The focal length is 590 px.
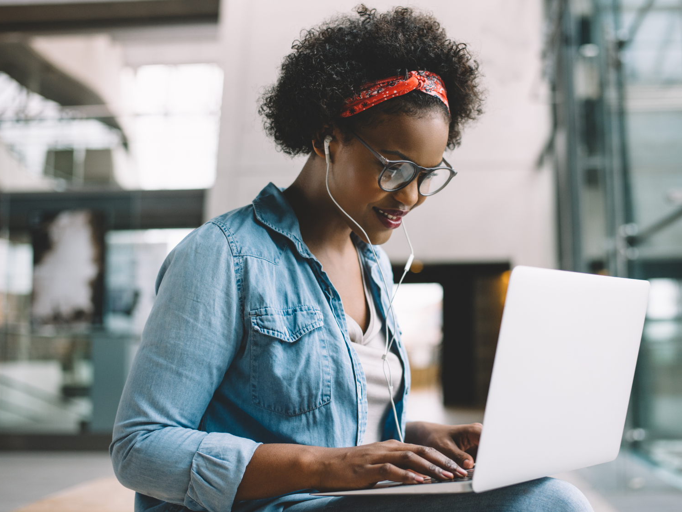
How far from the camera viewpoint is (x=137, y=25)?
6799 millimetres

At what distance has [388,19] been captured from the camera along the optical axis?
103 centimetres

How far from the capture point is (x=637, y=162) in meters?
3.66

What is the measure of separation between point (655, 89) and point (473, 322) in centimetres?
720

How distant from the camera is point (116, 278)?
18.0ft

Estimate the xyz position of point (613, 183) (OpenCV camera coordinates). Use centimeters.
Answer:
(181, -48, 385)

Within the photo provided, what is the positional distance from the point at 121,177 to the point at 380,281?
517cm

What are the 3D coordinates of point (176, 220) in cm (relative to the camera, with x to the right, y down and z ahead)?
(-151, -33, 556)

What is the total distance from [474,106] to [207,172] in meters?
4.77

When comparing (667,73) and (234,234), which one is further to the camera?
(667,73)

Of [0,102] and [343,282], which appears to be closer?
[343,282]

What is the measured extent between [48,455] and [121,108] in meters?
3.27

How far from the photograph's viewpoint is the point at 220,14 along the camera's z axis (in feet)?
21.5

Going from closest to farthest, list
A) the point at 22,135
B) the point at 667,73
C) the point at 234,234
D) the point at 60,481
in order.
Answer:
the point at 234,234 → the point at 667,73 → the point at 60,481 → the point at 22,135

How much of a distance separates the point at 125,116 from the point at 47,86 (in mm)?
1317

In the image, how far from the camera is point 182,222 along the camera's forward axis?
5538mm

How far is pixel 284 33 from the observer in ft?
12.3

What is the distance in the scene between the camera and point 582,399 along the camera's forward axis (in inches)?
29.1

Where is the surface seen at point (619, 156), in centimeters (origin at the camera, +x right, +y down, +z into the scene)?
(183, -66, 381)

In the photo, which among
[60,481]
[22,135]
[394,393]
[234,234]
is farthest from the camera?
[22,135]

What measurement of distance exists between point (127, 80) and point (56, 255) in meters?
1.94

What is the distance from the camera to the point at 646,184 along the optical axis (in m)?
3.58
